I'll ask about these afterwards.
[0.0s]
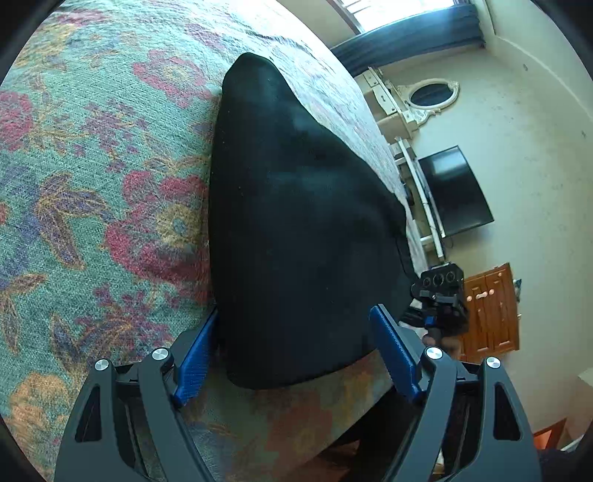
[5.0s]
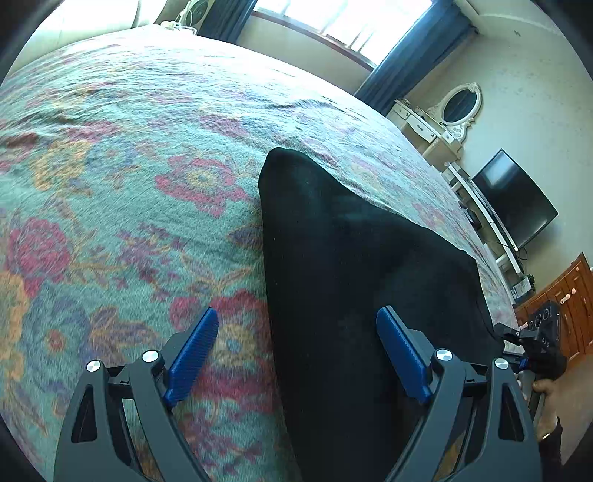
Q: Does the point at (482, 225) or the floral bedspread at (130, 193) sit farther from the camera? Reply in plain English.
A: Of the point at (482, 225) and the floral bedspread at (130, 193), the more distant from the viewpoint is the point at (482, 225).
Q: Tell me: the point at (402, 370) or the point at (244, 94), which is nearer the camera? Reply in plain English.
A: Of the point at (402, 370) and the point at (244, 94), the shallower in depth is the point at (402, 370).
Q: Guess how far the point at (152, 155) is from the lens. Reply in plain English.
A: From the viewpoint of this photo, the point at (152, 155) is 0.6 feet away.
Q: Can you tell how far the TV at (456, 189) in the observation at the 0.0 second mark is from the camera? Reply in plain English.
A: The camera is separated from the TV at (456, 189) in the observation at the 0.0 second mark by 5.0 feet.
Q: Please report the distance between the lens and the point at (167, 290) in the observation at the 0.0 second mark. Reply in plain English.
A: From the look of it, the point at (167, 290) in the observation at the 0.0 second mark is 0.3 feet from the camera.
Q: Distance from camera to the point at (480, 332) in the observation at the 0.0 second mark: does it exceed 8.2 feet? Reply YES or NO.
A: NO
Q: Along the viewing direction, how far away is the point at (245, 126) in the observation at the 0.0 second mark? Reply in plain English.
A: The distance between the lens and the point at (245, 126) in the observation at the 0.0 second mark is 0.4 feet.
